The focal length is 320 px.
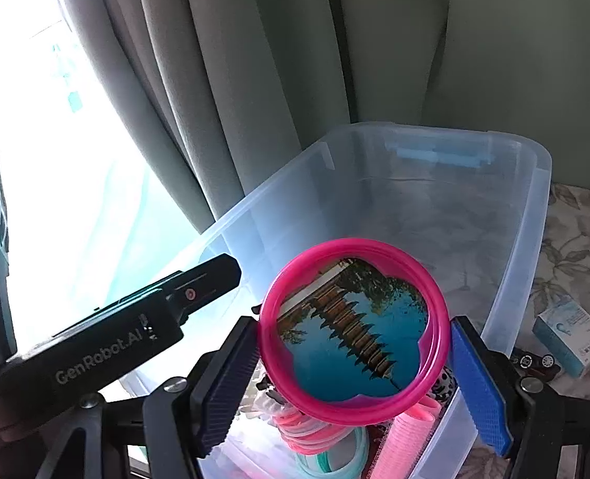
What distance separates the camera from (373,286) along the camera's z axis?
4.66 inches

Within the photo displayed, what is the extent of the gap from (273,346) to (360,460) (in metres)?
0.13

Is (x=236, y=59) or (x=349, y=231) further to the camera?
(x=349, y=231)

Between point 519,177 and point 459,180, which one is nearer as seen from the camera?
point 519,177

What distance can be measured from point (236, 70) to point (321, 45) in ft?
0.49

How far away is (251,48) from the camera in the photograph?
0.792 ft

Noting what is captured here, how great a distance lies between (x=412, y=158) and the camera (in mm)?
285

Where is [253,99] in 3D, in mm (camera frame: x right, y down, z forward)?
(-40, -123, 265)

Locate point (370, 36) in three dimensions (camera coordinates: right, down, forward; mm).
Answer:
(89, -267, 352)

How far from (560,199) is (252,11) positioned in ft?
1.50

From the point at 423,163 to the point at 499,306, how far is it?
19.9cm

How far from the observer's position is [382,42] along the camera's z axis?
0.35 meters

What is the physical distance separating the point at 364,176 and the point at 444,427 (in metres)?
0.27

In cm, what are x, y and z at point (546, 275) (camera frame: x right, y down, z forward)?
(27.3, 4.2, 27.1)

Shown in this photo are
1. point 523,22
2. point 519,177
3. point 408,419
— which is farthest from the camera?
point 523,22

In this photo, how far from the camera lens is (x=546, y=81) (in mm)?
262

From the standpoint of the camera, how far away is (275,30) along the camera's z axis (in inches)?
11.95

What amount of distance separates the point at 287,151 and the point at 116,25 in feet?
0.77

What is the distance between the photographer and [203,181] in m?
0.30

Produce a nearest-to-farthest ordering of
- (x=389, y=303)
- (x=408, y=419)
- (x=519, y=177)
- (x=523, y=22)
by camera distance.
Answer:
1. (x=389, y=303)
2. (x=408, y=419)
3. (x=519, y=177)
4. (x=523, y=22)

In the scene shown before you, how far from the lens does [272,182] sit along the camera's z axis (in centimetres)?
27.0

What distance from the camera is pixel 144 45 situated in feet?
0.79
